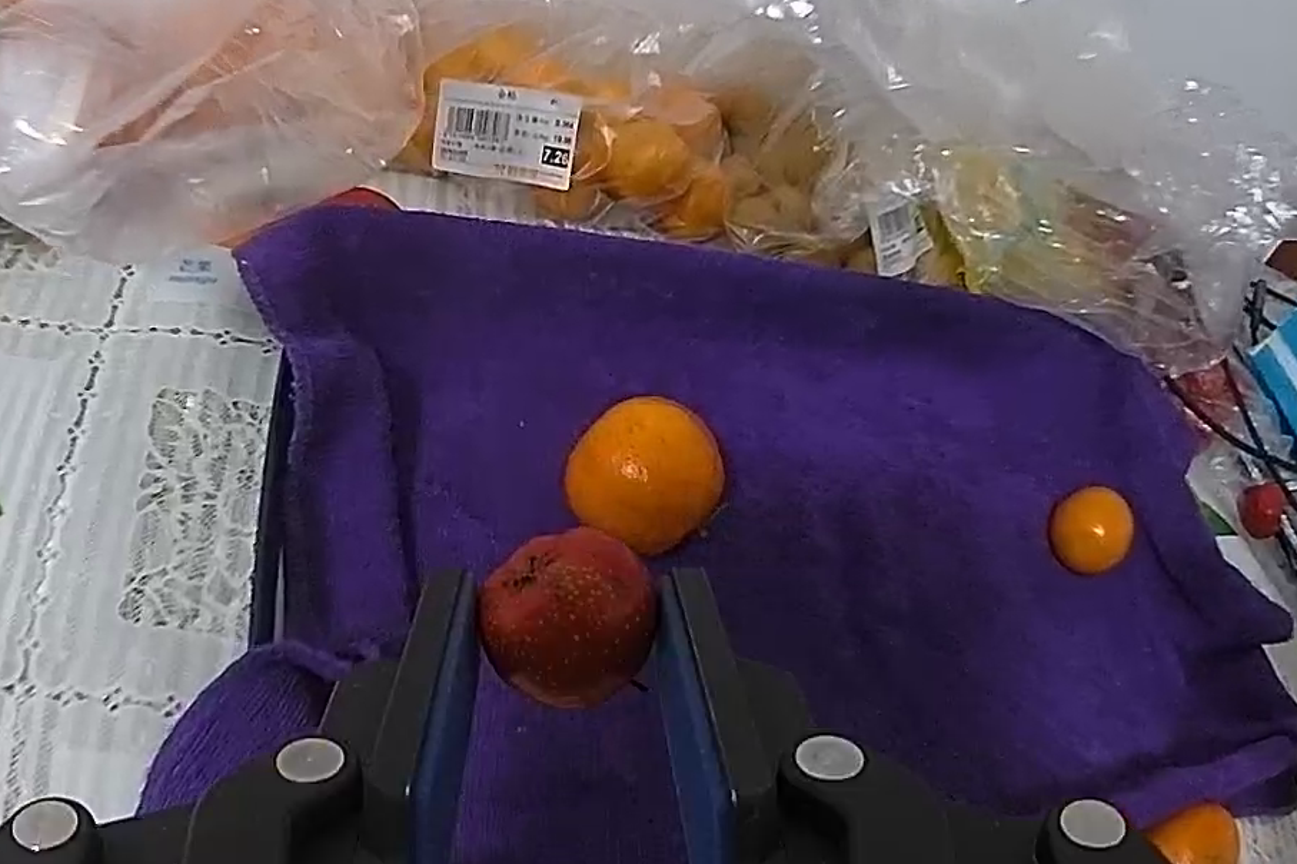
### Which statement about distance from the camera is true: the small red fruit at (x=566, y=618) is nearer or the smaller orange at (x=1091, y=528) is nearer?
The small red fruit is nearer

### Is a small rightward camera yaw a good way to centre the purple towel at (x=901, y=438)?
Yes

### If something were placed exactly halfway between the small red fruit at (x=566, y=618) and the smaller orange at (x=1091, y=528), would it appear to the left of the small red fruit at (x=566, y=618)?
No

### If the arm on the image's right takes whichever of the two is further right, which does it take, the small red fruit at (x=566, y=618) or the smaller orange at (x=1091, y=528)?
The smaller orange

